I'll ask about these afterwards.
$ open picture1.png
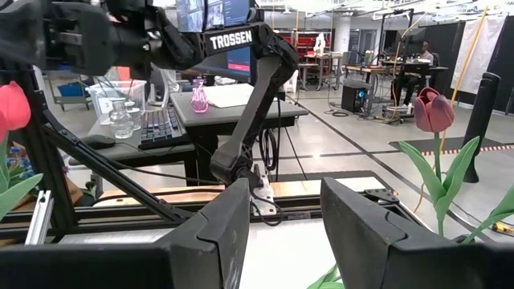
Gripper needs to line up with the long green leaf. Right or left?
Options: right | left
right
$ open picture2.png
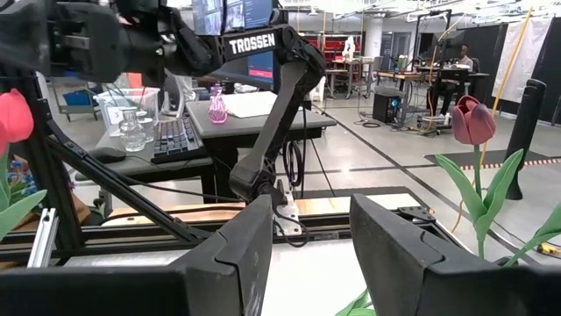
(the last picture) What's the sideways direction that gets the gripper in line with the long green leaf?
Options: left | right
right
